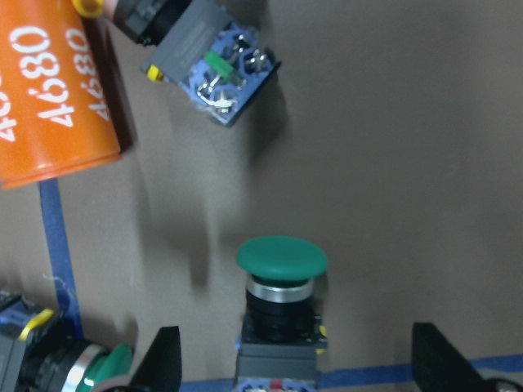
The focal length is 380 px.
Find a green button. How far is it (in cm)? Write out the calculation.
Pixel: (276, 257)
Edge pixels: (237, 258), (326, 258)
Size in pixels = 326 - 237 = 89 px
Physical size ~ 3.7 cm
Distance = focal length * physical size / size in pixels = 380 * 3.7 / 89 = 15.8 cm
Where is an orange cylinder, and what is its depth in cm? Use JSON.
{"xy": [57, 131], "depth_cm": 13.1}
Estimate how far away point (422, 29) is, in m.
0.166
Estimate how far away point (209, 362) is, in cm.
18.9
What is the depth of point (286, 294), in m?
0.151
